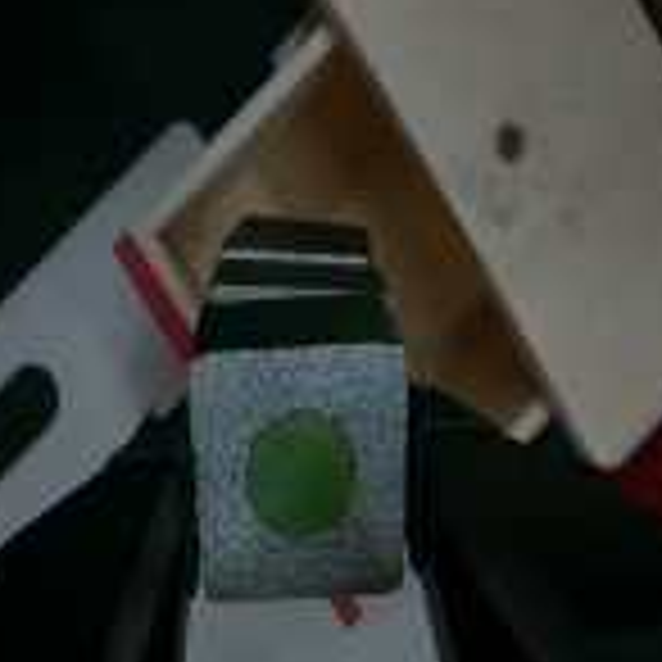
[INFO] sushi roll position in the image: (x=292, y=428)
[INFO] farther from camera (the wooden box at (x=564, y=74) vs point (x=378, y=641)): point (x=378, y=641)
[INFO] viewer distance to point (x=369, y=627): 32 centimeters
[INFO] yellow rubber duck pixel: not in the image
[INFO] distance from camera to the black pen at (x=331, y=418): can't see any black pen
